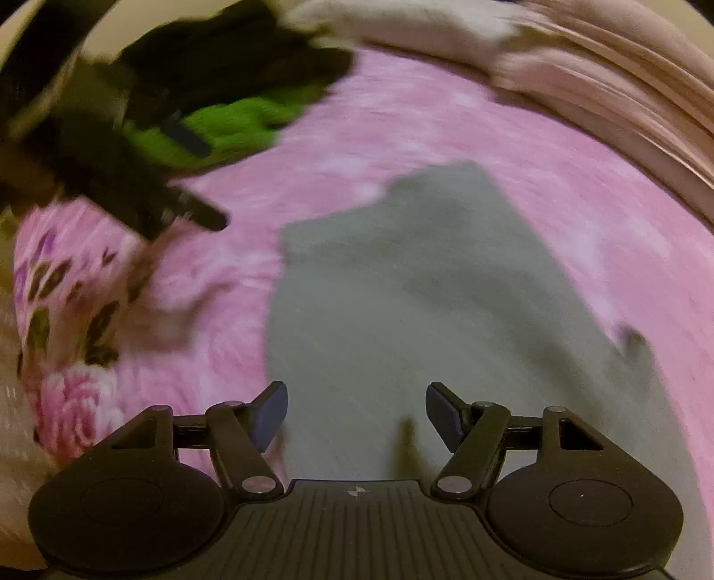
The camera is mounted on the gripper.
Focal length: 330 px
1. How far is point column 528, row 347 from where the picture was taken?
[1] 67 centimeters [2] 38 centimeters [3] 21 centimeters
3
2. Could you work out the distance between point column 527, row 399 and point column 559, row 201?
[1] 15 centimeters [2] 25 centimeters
2
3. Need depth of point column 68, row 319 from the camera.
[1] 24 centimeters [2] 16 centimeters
1
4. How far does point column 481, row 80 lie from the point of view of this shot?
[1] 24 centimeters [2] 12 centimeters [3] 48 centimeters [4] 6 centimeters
3
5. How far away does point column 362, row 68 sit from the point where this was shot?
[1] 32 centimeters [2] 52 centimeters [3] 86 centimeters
2
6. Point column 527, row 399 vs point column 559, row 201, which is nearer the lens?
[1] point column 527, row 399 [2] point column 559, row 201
1
